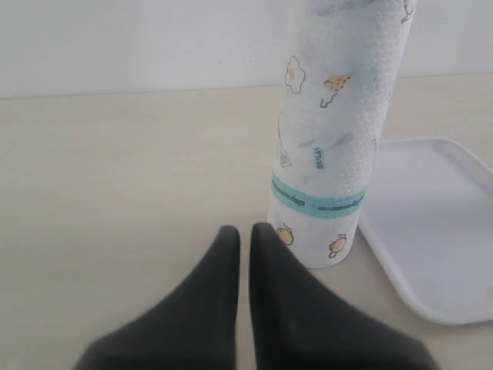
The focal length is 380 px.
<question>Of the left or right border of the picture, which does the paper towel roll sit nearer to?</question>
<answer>right</answer>
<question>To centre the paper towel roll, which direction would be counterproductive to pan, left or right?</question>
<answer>left</answer>
